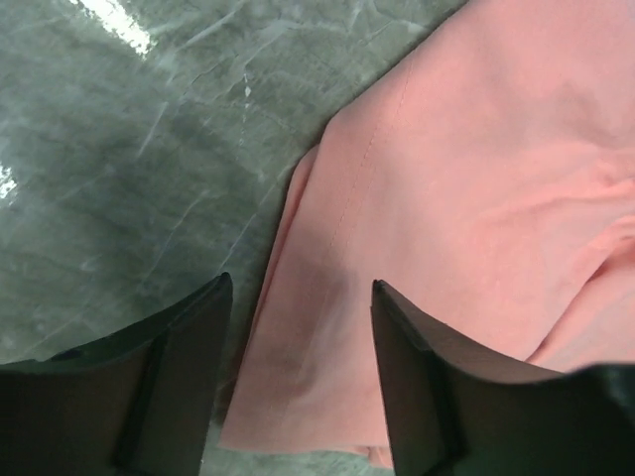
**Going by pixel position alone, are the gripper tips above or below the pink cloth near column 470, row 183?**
below

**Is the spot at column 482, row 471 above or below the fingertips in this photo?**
below

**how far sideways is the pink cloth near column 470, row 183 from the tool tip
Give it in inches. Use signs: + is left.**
-3.4

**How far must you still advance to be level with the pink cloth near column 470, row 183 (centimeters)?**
7.1

